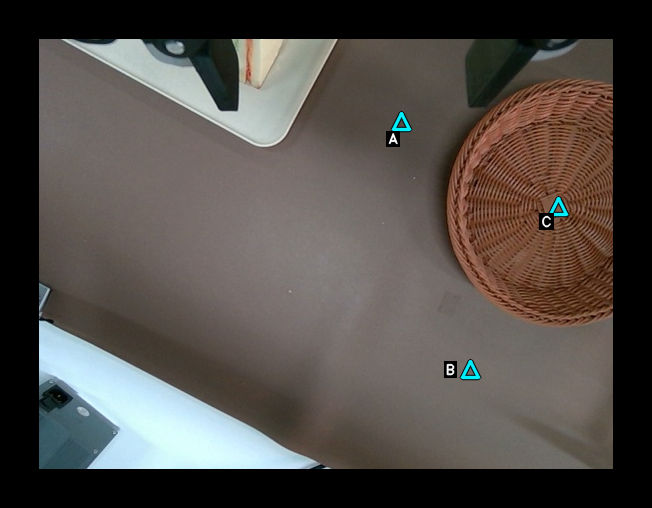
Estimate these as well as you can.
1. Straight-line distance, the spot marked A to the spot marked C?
~23.2 cm
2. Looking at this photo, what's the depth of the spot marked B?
~53.8 cm
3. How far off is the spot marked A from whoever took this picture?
~50.1 cm
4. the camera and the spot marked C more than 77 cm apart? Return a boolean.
false
